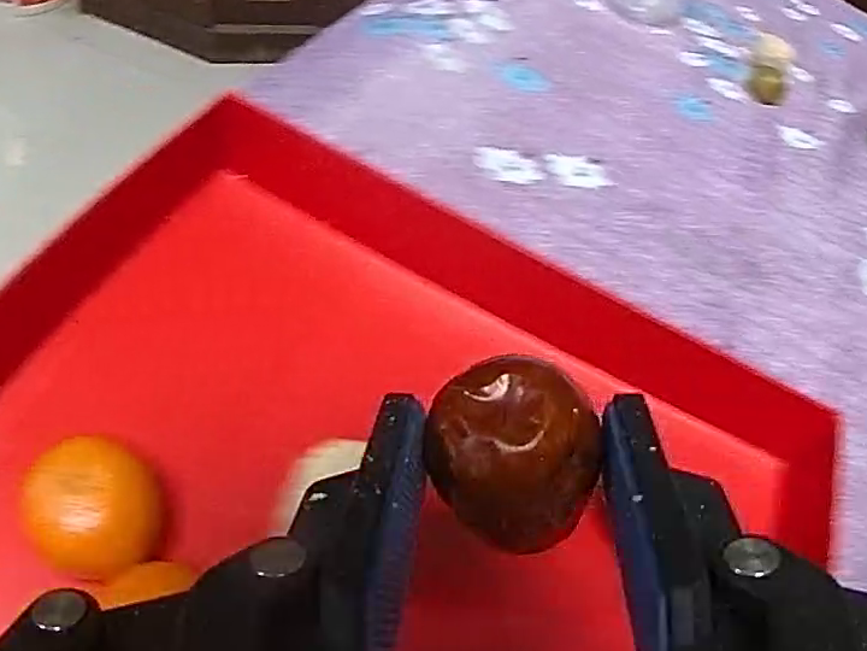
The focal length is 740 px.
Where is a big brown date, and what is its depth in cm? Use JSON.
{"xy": [514, 457], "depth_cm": 10.3}
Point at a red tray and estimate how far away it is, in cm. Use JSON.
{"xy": [226, 316], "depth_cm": 20.9}
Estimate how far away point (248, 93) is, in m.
0.310
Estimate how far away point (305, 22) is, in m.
1.573
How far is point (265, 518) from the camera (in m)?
0.172
